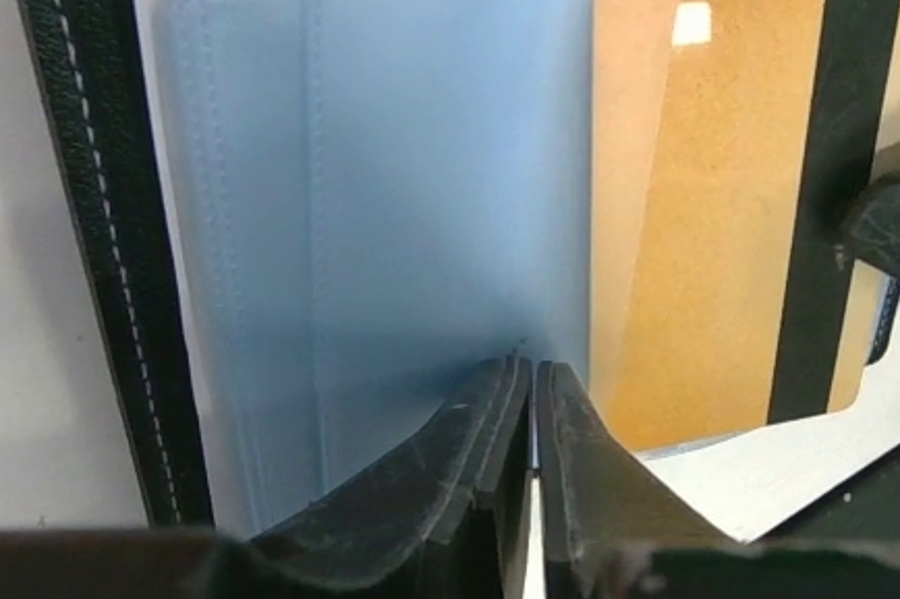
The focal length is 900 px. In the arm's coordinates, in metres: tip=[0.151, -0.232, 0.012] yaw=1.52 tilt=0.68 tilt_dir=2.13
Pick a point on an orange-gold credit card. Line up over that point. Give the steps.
Orange-gold credit card: at (762, 59)
Where the gripper would land: (508, 355)
Offset right in the image ~ 0.036 m
Offset up in the image ~ 0.050 m
Image right, in the arm's axes = (cos(yaw), sin(yaw)) = (cos(1.52), sin(1.52)) = (0.051, 0.999)
Image up, in the arm's axes = (-sin(yaw), cos(yaw)) = (-0.999, 0.051)
Move = offset right * image right + offset up * image up = 0.036 * (0.051, 0.999) + 0.050 * (-0.999, 0.051) = (-0.048, 0.039) m
Goal = tip + move = (0.151, -0.232) + (-0.048, 0.039) = (0.103, -0.193) m
Distance to move = sqrt((-0.048)**2 + 0.039**2) = 0.062 m
Lined up already (within 0.02 m)? 0.062 >= 0.02, so no
